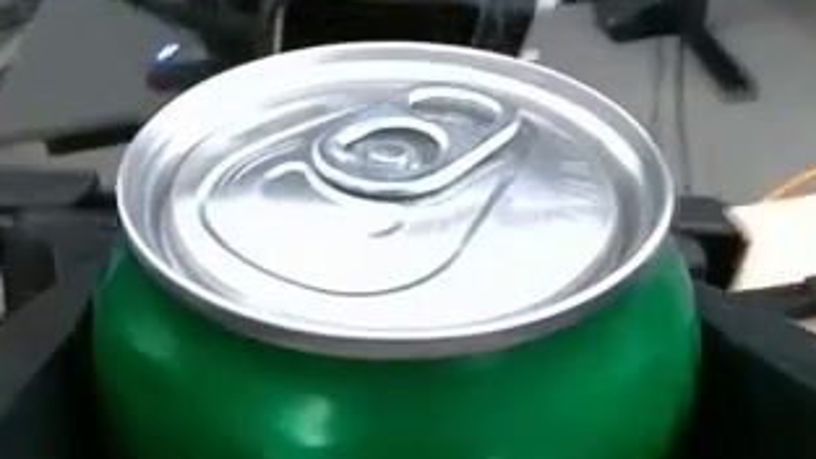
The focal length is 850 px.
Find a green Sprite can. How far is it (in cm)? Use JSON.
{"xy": [400, 324], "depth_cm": 7.0}
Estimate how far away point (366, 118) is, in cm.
9.2
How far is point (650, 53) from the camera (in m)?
2.536
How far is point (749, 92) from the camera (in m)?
2.290
